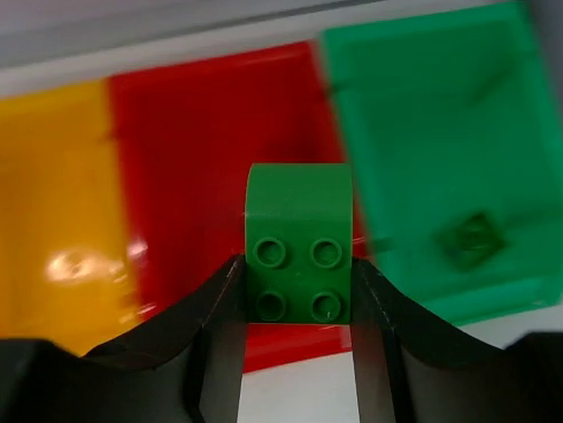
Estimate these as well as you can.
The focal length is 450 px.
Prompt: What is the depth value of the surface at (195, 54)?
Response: 14 in.

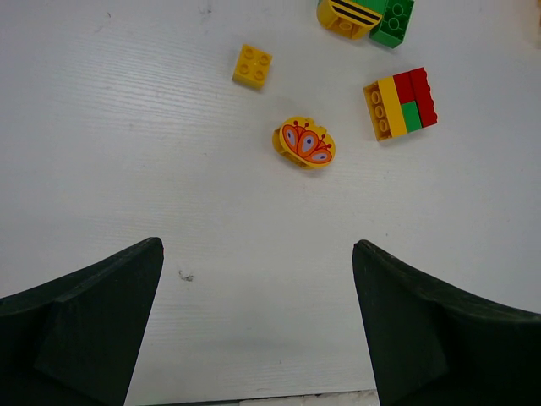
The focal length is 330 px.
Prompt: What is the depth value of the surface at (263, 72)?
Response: 13 in.

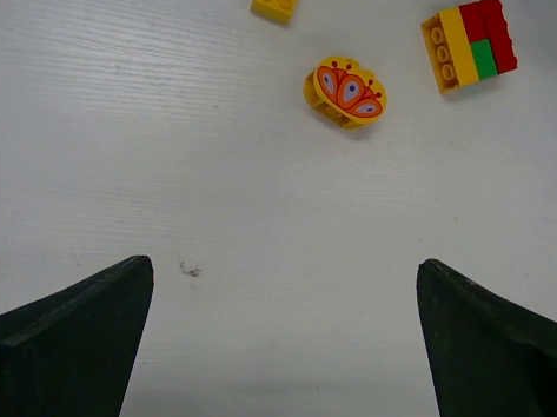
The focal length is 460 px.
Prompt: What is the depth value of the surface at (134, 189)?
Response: 14 in.

